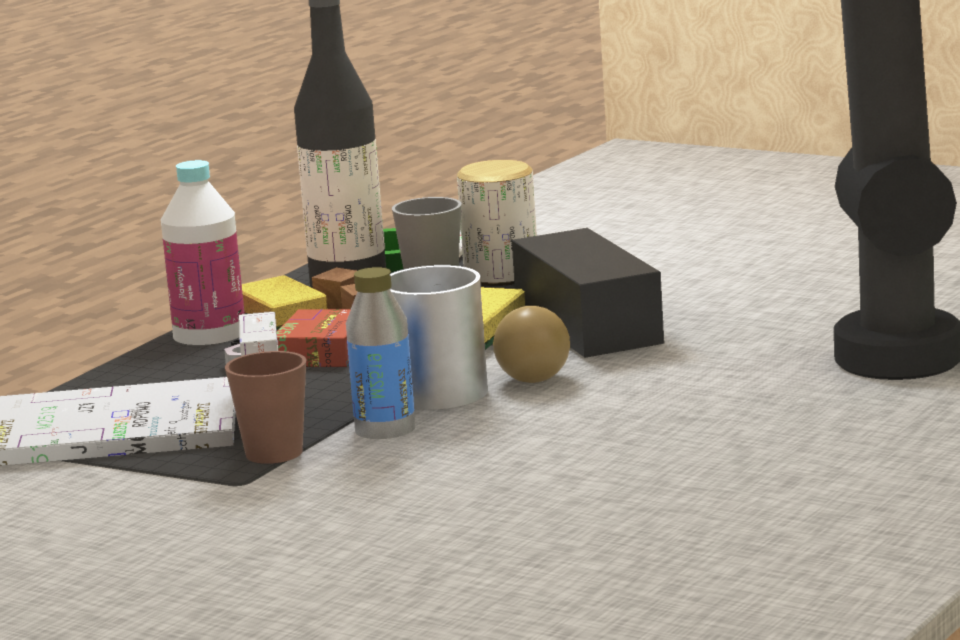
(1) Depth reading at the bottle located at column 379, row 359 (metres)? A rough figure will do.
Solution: 2.2
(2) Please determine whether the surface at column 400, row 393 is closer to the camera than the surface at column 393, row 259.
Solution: yes
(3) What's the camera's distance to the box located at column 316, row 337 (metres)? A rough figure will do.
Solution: 2.4
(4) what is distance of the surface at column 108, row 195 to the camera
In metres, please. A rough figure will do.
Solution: 5.7
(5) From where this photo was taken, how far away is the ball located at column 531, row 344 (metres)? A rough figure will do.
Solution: 2.3
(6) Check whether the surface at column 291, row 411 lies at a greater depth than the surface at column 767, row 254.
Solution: no
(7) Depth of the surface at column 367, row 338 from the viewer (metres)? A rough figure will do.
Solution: 2.2
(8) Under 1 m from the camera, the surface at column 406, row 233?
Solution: no
